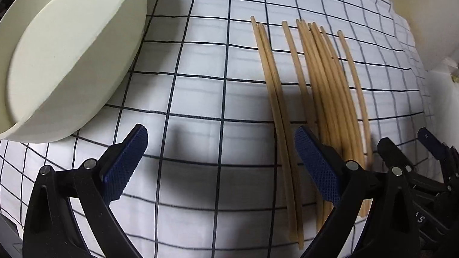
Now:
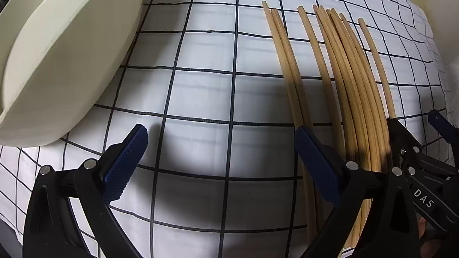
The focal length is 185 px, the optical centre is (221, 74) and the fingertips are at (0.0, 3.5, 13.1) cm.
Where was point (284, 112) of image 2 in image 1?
[266, 111]
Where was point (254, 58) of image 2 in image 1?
[242, 66]
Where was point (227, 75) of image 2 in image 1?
[219, 81]
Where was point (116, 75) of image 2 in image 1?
[125, 78]
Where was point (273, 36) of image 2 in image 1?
[259, 48]
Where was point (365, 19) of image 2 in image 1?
[344, 31]
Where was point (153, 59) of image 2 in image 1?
[157, 66]
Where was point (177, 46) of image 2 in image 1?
[177, 55]
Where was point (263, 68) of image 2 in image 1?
[249, 75]
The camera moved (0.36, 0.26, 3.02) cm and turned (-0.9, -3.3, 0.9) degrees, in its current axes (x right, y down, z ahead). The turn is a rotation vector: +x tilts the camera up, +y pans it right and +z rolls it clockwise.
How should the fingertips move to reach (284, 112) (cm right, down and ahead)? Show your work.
In image 1: (266, 111)
Lens distortion: small
Without the rotation = (266, 111) rotated by (0.9, 3.3, -0.9) degrees = (278, 108)
Disparity in x = 278 − 284 = -6 px, too small to triangulate
Depth by eye ≈ 12.9 cm
Right of the camera ≈ 4.7 cm
Down from the camera ≈ 2.8 cm
From the fingertips = (right, down, depth) − fingertips = (4.7, 2.8, 12.9) − (0.0, 3.5, 13.1) = (4.7, -0.7, -0.2) cm
Between the fingers? maybe
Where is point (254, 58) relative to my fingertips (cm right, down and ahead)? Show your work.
In image 1: (242, 66)
Lens distortion: small
Without the rotation = (242, 66) rotated by (0.9, 3.3, -0.9) degrees = (253, 63)
Disparity in y = 63 − 58 = 5 px, too small to triangulate
Depth by eye ≈ 15.0 cm
Right of the camera = (x − centre x) × depth ÷ focal length = (254 − 221) × 15.0 ÷ 185 = 2.7 cm
Down from the camera = (y − centre y) × depth ÷ focal length = (58 − 74) × 15.0 ÷ 185 = -1.3 cm
From the fingertips = (right, down, depth) − fingertips = (2.7, -1.3, 15.0) − (0.0, 3.5, 13.1) = (2.7, -4.8, 1.9) cm
Between the fingers? no
